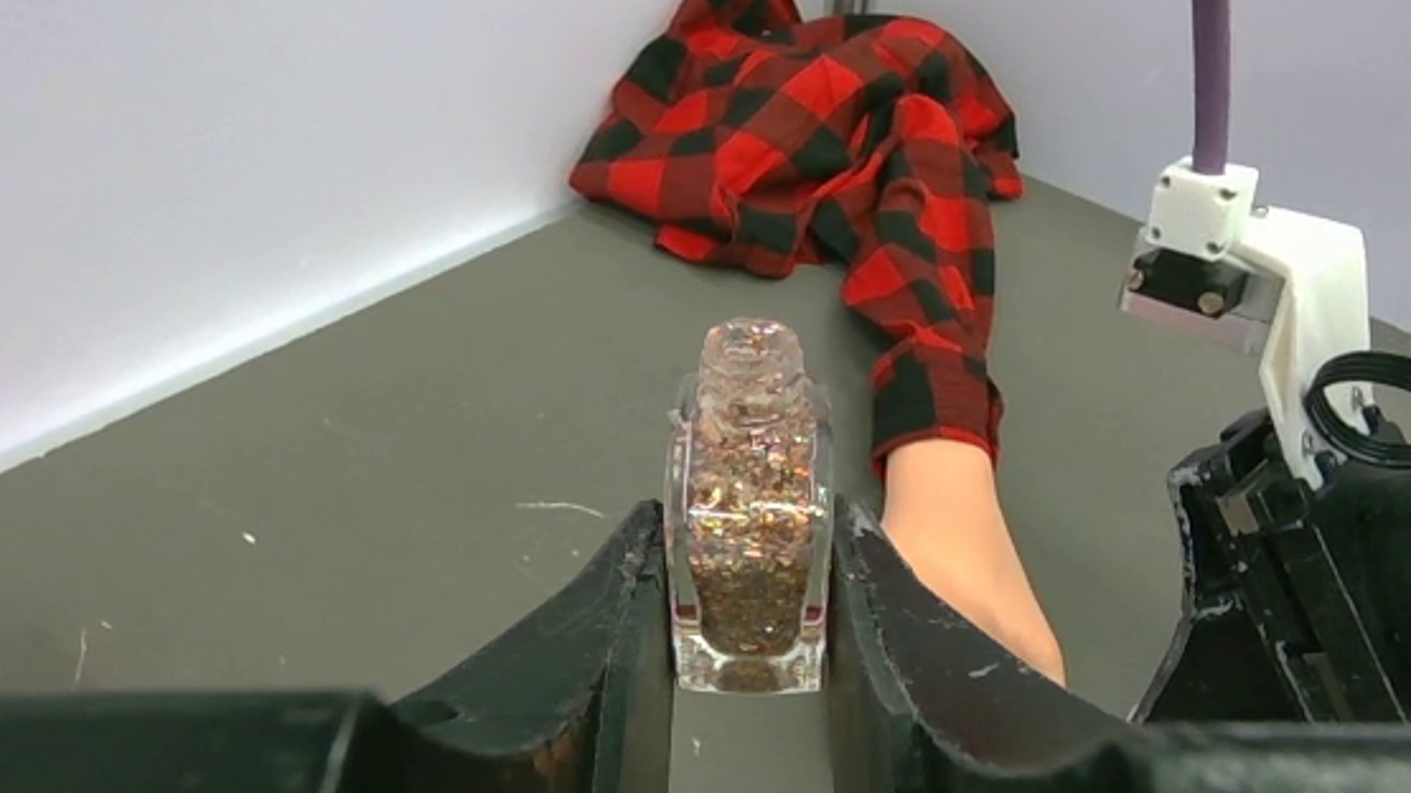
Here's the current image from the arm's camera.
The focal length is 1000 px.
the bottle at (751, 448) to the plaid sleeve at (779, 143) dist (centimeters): 50
